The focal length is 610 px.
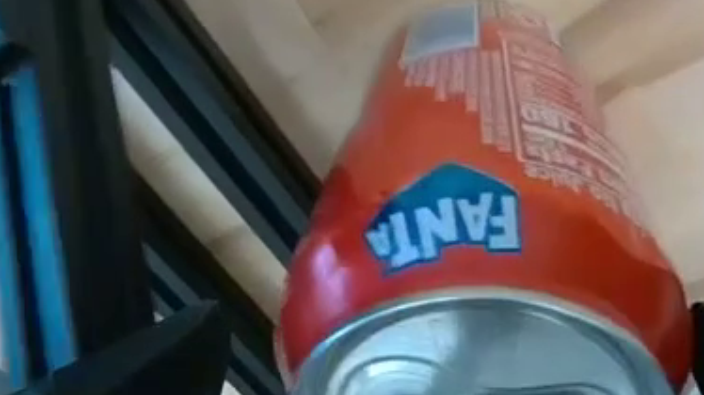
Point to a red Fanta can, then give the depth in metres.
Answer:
[486,309], 0.077 metres

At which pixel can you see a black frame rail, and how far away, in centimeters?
(81, 158), 13.1 centimeters

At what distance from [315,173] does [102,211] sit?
9.3 cm

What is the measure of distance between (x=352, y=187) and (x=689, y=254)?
0.157m

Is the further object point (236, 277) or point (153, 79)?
point (236, 277)

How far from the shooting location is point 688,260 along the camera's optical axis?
203mm

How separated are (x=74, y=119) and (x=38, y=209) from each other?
2.2 centimetres

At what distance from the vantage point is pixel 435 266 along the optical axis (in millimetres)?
78

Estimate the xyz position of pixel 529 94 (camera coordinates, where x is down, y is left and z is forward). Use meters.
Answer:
(-0.018, -0.032, 0.108)

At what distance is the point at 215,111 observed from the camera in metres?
0.186

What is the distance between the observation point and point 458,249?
0.258 feet

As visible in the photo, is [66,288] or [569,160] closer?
[569,160]

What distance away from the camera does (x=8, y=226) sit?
0.410ft

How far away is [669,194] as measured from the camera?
0.629 feet

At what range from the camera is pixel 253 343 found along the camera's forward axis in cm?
24.0

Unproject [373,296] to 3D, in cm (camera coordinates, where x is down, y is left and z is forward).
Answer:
(1.3, -0.3, 8.0)

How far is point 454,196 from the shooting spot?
8.4cm

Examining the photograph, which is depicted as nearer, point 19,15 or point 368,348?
point 368,348

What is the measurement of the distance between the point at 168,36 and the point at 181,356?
0.369 feet
